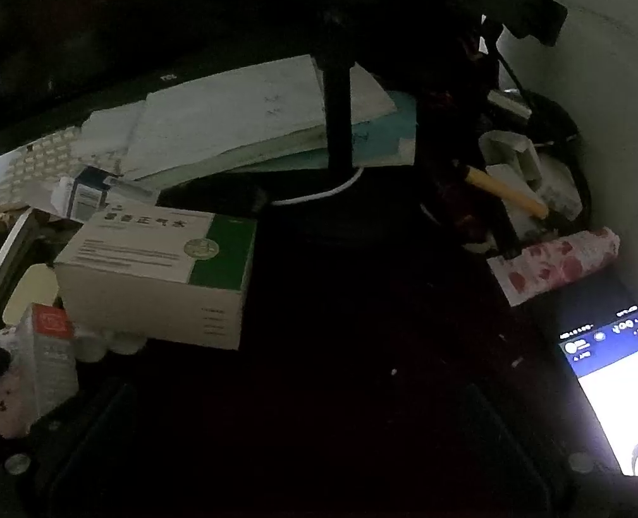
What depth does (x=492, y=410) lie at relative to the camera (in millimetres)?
84

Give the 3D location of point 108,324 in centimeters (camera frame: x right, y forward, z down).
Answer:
(-10.6, 17.5, 3.3)

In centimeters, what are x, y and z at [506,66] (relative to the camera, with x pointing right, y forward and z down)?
(16.3, 28.0, -16.7)

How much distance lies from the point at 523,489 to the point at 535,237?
7.93 inches

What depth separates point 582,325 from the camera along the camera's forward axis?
181 millimetres

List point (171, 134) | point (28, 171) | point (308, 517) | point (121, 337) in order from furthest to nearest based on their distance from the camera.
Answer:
1. point (28, 171)
2. point (171, 134)
3. point (121, 337)
4. point (308, 517)

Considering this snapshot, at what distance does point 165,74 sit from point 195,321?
0.331m

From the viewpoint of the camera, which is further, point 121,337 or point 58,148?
point 58,148

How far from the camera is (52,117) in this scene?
38.1 centimetres

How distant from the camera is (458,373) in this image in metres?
0.179

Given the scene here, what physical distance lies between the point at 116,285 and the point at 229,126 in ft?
0.647

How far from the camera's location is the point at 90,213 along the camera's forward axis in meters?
0.259

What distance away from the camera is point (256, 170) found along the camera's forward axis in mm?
296

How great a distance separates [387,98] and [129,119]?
10.36 inches

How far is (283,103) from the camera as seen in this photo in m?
0.321

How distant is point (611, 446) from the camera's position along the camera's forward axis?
4.65 inches

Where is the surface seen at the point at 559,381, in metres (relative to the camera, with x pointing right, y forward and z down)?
(0.123, 0.165, 0.061)

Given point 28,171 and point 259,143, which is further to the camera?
point 28,171

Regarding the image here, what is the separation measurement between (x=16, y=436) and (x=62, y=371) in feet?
0.200

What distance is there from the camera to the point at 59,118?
1.266 feet

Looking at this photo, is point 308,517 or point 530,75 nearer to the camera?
point 308,517

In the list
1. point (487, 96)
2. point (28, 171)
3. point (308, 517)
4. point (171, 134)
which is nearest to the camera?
point (308, 517)

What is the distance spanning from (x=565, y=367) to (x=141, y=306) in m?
0.207
